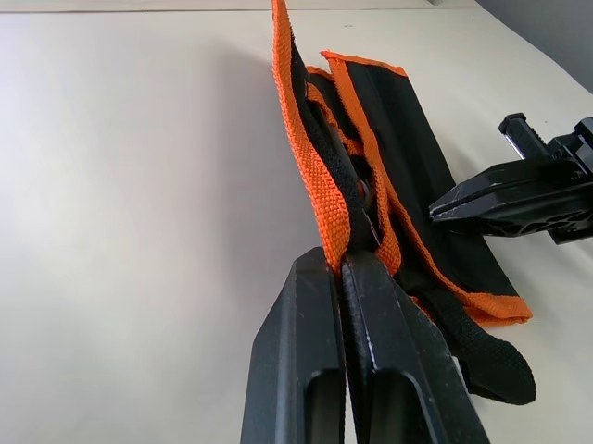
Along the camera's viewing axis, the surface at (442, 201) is 181 mm out.
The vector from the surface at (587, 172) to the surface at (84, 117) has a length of 223 mm.
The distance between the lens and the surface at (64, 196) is 120 mm.
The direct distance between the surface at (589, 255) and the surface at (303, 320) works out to 279 mm.
